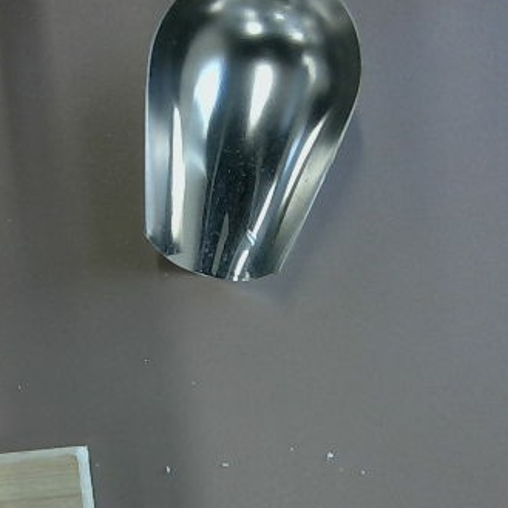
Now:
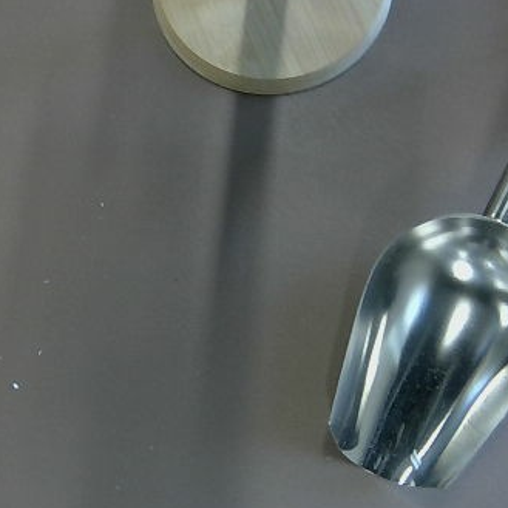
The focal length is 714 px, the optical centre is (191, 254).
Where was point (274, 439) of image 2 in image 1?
[105, 269]
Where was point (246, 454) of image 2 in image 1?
[80, 292]
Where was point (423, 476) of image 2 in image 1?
[259, 265]
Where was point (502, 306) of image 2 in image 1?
[303, 59]
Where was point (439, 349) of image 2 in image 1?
[246, 125]
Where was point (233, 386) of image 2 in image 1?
[51, 225]
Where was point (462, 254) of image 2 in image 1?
[251, 12]
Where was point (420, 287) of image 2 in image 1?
[215, 60]
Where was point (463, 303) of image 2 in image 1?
[263, 65]
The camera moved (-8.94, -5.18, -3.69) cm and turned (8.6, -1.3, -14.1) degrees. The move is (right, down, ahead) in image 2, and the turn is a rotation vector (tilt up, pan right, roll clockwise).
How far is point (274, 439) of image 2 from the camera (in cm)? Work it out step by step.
In image 1: (105, 269)
Lens distortion: small
Without the rotation = (105, 269) rotated by (-8.6, 1.3, 14.1) degrees = (106, 356)
Shift in x = 106 − 274 = -168 px
Pixels from centre = 106 − 191 = -85 px
Depth = (focal length × move right − pixels from centre × move ahead) / shift = (714 × (-8.94) − (-85) × (-3.69)) / (-168) = (-6383.16 − 313.65) / (-168) = -6696.81 / (-168) = 39.9 cm
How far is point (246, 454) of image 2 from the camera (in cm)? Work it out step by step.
In image 1: (80, 292)
Lens distortion: small
Without the rotation = (80, 292) rotated by (-8.6, 1.3, 14.1) degrees = (75, 373)
Shift in x = 75 − 246 = -171 px
Pixels from centre = 75 − 191 = -116 px
Depth = (focal length × move right − pixels from centre × move ahead) / shift = (714 × (-8.94) − (-116) × (-3.69)) / (-171) = (-6383.16 − 428.04) / (-171) = -6811.2 / (-171) = 39.8 cm
